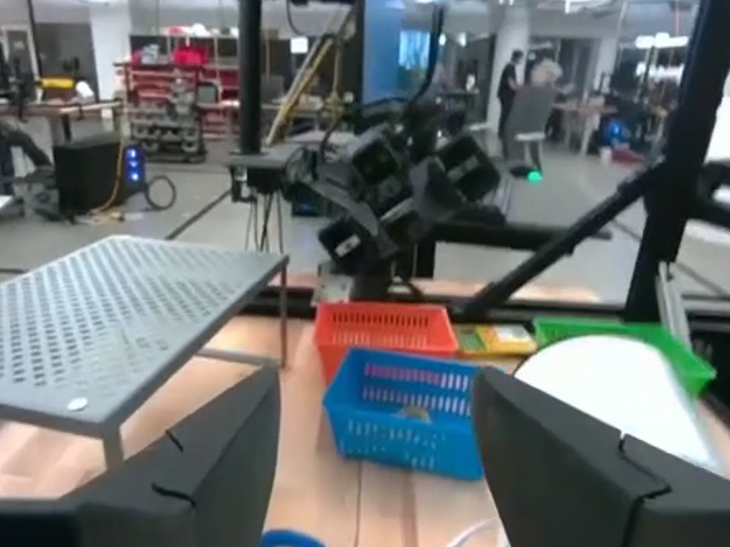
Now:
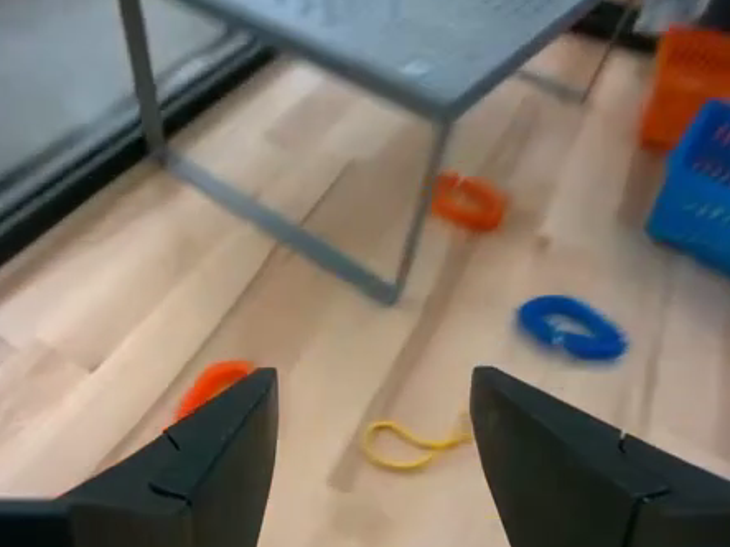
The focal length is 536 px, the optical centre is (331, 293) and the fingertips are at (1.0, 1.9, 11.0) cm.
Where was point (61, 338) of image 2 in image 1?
out of view
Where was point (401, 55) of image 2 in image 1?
[66, 396]
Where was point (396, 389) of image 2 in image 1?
out of view
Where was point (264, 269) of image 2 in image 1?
out of view
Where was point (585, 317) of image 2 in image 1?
[296, 541]
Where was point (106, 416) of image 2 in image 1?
out of view
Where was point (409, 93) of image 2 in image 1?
[74, 422]
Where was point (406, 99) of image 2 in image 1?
[72, 426]
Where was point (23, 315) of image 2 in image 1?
out of view
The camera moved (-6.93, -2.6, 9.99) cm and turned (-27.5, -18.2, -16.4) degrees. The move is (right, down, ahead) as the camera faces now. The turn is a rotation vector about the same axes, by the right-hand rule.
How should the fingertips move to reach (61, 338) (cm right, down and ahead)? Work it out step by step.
Same point in image 1: out of view, so can't triangulate
Estimated depth ≈ 28.8 cm
Right of the camera = (x − centre x) × depth ÷ focal length = (61 − 331) × 28.8 ÷ 536 = -14.5 cm
Down from the camera = (y − centre y) × depth ÷ focal length = (338 − 293) × 28.8 ÷ 536 = 2.4 cm
From the fingertips = (right, down, depth) − fingertips = (-14.5, 2.4, 28.8) − (1.0, 1.9, 11.0) = (-15.5, 0.5, 17.8) cm
Is that point where the fingertips would close? no
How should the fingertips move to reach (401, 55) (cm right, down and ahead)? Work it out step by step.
Same point in image 1: (66, 396)
Lens distortion: small
Without the rotation = (66, 396) rotated by (27.5, 18.2, 16.4) degrees = (267, 84)
Disparity in x = 267 − 401 = -134 px
Pixels from centre = 267 − 331 = -64 px
Depth = (focal length × move right − pixels from centre × move ahead) ÷ disparity = (536 × (-6.93) − (-64) × 9.99) ÷ (-134) = (-3714.48 − (-639.36)) ÷ (-134) = -3075.12 ÷ (-134) = 22.9 cm
Right of the camera = (x − centre x) × depth ÷ focal length = (401 − 331) × 22.9 ÷ 536 = 3.0 cm
Down from the camera = (y − centre y) × depth ÷ focal length = (55 − 293) × 22.9 ÷ 536 = -10.2 cm
From the fingertips = (right, down, depth) − fingertips = (3.0, -10.2, 22.9) − (1.0, 1.9, 11.0) = (2.0, -12.1, 11.9) cm
Is that point where the fingertips would close? no
